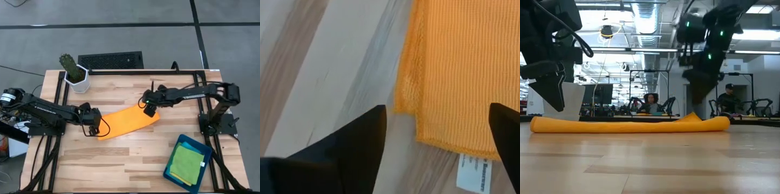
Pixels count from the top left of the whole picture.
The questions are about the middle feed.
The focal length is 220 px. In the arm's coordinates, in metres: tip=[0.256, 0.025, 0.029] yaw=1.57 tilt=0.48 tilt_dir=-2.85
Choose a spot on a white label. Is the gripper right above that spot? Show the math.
White label: at (476, 173)
Going straight down, the gripper lands at: (440, 110)
Error right in the image ≈ 0.023 m
Error up in the image ≈ -0.041 m
Image right, in the arm's axes = (cos(yaw), sin(yaw)) = (cos(1.57), sin(1.57)) = (0.001, 1.000)
Image up, in the arm's axes = (-sin(yaw), cos(yaw)) = (-1.000, 0.001)
Move = error right × image right + error up × image up = 0.023 × (0.001, 1.000) + (-0.041) × (-1.000, 0.001) = (0.041, 0.023) m
Target = tip + move = (0.256, 0.025) + (0.041, 0.023) = (0.297, 0.048) m
Length of the move = √(0.041² + 0.023²) = 0.047 m
Lined up (within 0.02 m)? 0.047 ≥ 0.02, so no
